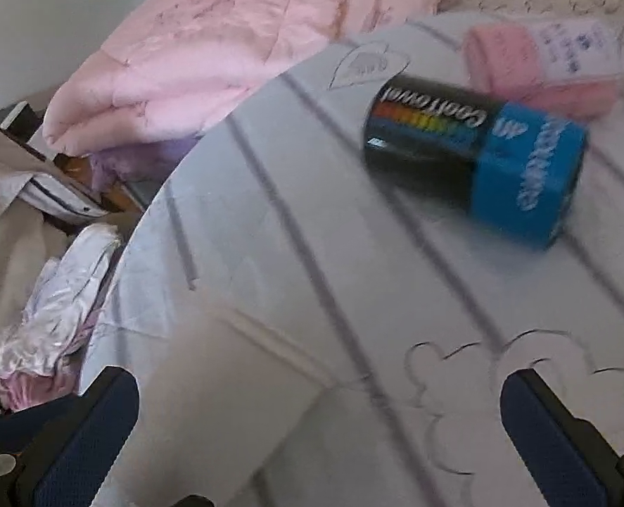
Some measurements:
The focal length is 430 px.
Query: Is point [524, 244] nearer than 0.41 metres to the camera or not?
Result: Yes.
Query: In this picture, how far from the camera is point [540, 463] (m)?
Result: 0.083 metres.
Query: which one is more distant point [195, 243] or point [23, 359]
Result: Point [23, 359].
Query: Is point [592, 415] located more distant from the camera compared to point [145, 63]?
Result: No.
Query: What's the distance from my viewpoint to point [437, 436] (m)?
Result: 0.170 metres.
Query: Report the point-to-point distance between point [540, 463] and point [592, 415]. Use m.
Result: 0.098 metres.
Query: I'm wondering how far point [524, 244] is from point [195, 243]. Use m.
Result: 0.198 metres.
